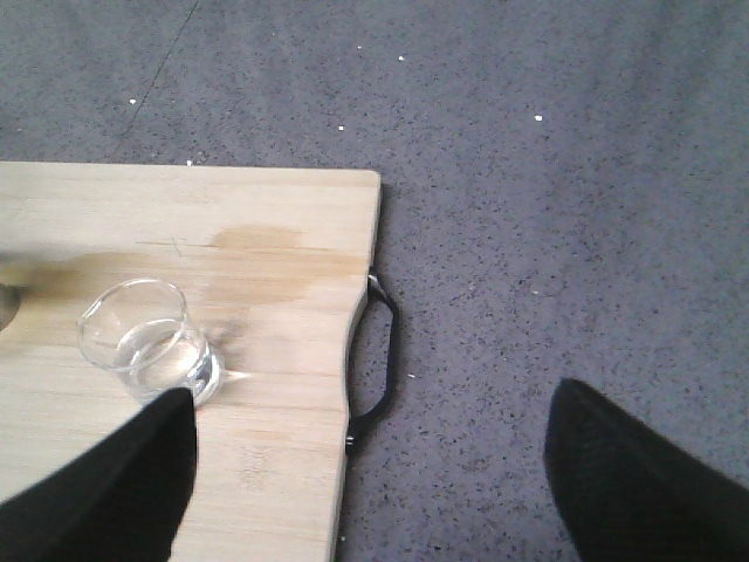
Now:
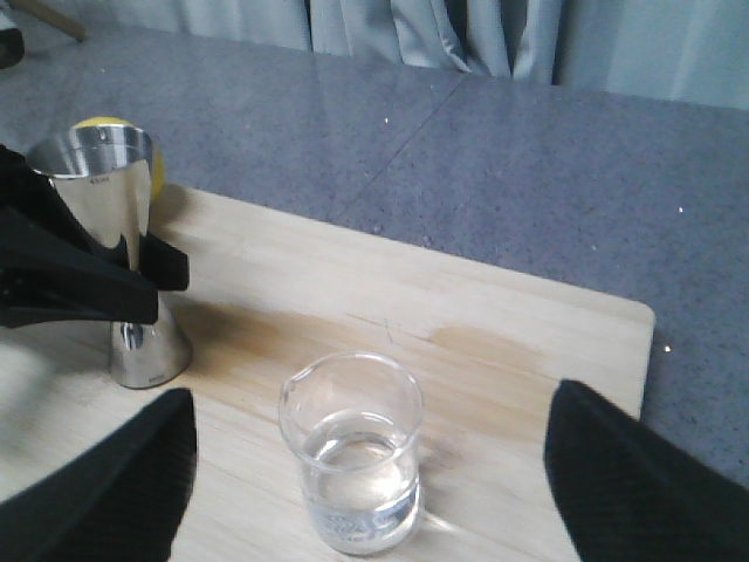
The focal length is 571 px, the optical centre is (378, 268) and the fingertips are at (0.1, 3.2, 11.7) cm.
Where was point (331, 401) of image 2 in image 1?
[124, 320]
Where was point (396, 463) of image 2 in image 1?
[192, 344]
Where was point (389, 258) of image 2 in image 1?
[165, 182]
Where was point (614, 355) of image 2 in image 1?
[352, 217]
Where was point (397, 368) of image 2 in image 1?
[161, 283]
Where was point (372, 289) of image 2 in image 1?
[156, 215]
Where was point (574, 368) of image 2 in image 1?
[323, 236]
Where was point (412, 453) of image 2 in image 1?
[199, 334]
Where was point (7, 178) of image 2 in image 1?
out of view
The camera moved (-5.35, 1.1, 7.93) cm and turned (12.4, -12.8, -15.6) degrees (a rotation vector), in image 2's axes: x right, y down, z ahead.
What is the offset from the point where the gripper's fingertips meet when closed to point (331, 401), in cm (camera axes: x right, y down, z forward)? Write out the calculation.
Match in image 1: (124, 320)
Lens distortion: small
Corrected for the turn = (124, 320) rotated by (-12.4, 12.8, 15.6) degrees = (238, 388)
Parallax in x = 238 − 331 = -93 px
Pixels from centre = 238 − 378 = -140 px
Depth = (focal length × move right − pixels from centre × move ahead) ÷ parallax = (571 × (-5.35) − (-140) × 7.93) ÷ (-93) = (-3054.85 − (-1110.2)) ÷ (-93) = -1944.65 ÷ (-93) = 20.9 cm
Right of the camera = (x − centre x) × depth ÷ focal length = (331 − 378) × 20.9 ÷ 571 = -1.7 cm
Down from the camera = (y − centre y) × depth ÷ focal length = (401 − 268) × 20.9 ÷ 571 = 4.9 cm
Offset = (right, down, depth) − fingertips = (-1.7, 4.9, 20.9) − (0.1, 3.2, 11.7) = (-1.8, 1.7, 9.2) cm
Would the fingertips close on that exact spot? no
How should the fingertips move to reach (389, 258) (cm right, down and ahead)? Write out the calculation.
Match in image 1: (165, 182)
Lens distortion: small
Corrected for the turn = (165, 182) rotated by (-12.4, 12.8, 15.6) degrees = (315, 273)
Parallax in x = 315 − 389 = -74 px
Pixels from centre = 315 − 378 = -63 px
Depth = (focal length × move right − pixels from centre × move ahead) ÷ parallax = (571 × (-5.35) − (-63) × 7.93) ÷ (-74) = (-3054.85 − (-499.59)) ÷ (-74) = -2555.26 ÷ (-74) = 34.5 cm
Right of the camera = (x − centre x) × depth ÷ focal length = (389 − 378) × 34.5 ÷ 571 = 0.7 cm
Down from the camera = (y − centre y) × depth ÷ focal length = (258 − 268) × 34.5 ÷ 571 = -0.6 cm
Offset = (right, down, depth) − fingertips = (0.7, -0.6, 34.5) − (0.1, 3.2, 11.7) = (0.6, -3.8, 22.8) cm
Would the fingertips close on that exact spot? no
